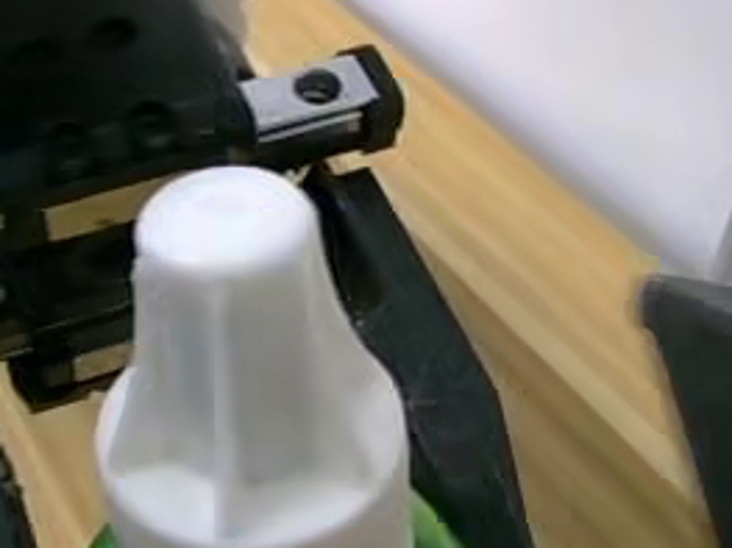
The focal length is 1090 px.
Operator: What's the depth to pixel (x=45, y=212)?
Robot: Approximately 13.2 cm.
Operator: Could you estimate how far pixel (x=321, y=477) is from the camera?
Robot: Approximately 8.8 cm.
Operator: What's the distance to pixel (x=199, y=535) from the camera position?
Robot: Approximately 8.5 cm.
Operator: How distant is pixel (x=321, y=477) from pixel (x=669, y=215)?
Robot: Approximately 30.7 cm.
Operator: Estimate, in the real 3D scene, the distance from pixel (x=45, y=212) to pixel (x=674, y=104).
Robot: Approximately 26.2 cm.
